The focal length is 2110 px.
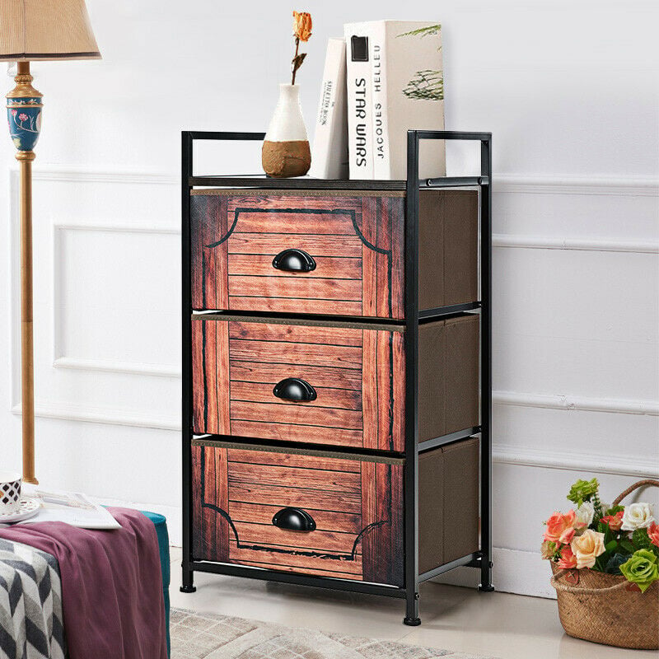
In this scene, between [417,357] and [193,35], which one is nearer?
[417,357]

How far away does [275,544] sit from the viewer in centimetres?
502

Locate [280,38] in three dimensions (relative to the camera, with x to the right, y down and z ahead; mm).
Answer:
(-131, -780, 5642)

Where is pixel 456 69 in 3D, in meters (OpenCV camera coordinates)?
(0.32, -0.65, 5.28)

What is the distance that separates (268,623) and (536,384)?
94 cm

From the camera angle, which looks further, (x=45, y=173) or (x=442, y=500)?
(x=45, y=173)

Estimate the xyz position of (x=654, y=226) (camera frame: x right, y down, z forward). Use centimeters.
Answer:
(77, -24, 497)

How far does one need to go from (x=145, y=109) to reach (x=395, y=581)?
180 cm

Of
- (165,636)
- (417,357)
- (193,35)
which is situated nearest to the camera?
(165,636)

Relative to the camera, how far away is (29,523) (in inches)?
135

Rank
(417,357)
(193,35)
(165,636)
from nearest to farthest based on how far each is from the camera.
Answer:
(165,636) < (417,357) < (193,35)

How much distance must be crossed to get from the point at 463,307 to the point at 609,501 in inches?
23.4

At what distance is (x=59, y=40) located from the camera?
17.9ft

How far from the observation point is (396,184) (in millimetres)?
4648

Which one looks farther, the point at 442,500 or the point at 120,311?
the point at 120,311

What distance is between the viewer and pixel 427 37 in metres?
5.04

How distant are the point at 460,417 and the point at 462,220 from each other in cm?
48

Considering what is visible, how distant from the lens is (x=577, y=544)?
15.3 ft

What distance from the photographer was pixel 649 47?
4.94 metres

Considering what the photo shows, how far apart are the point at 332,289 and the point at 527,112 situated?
0.75 metres

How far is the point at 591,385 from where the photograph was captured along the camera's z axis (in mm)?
5142

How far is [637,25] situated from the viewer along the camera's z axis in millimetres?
4961

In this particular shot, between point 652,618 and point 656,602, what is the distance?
0.04 metres
